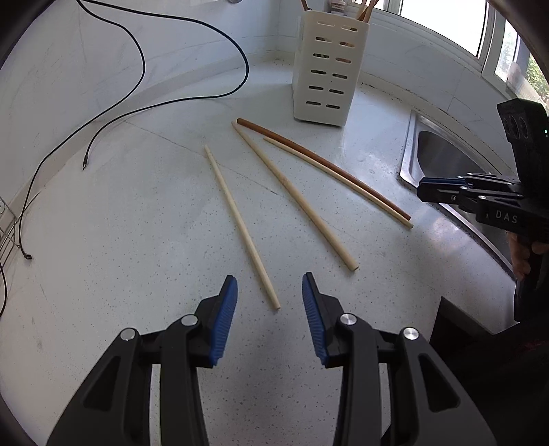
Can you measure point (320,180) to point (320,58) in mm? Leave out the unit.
159
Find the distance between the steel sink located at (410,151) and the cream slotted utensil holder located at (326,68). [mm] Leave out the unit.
175
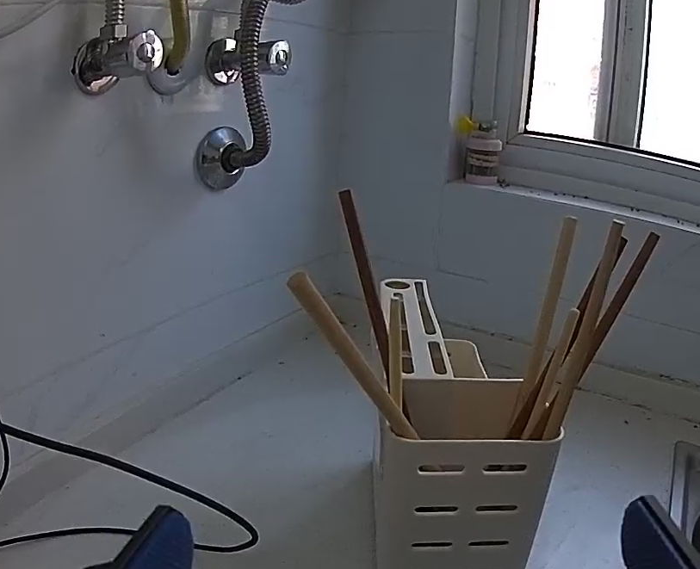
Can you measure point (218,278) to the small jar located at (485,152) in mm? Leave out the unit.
345
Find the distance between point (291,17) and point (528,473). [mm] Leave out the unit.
538
